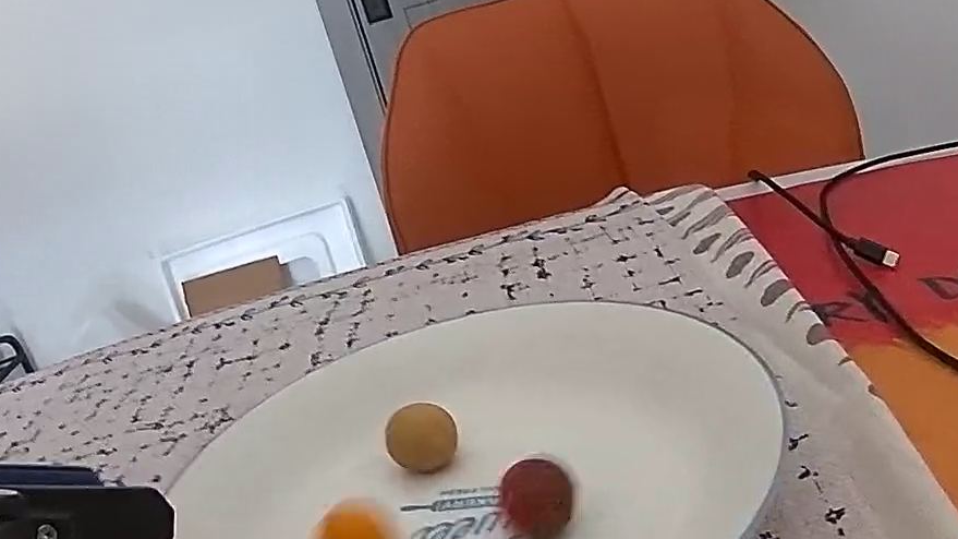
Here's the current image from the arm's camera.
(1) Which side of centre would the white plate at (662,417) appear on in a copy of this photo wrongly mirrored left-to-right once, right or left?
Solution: Left.
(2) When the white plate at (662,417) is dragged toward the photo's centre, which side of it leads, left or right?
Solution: Left.
